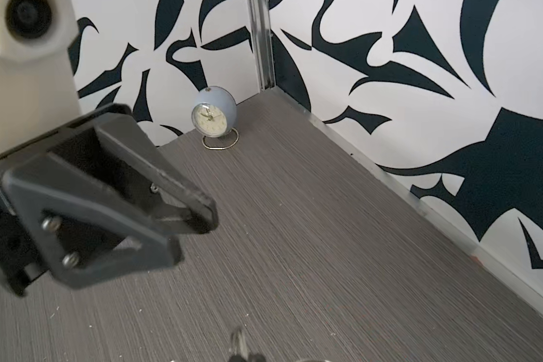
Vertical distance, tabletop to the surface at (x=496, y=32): 24.0 cm
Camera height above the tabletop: 43.6 cm
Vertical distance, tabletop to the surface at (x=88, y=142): 33.4 cm
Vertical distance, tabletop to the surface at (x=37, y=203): 33.9 cm
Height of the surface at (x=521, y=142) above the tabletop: 14.8 cm
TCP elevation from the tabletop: 33.3 cm
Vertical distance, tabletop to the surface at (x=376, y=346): 0.0 cm
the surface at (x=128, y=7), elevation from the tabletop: 22.9 cm
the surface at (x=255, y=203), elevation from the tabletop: 0.0 cm
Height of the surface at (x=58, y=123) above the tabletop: 34.3 cm
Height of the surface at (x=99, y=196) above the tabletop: 33.9 cm
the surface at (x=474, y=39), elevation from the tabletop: 22.6 cm
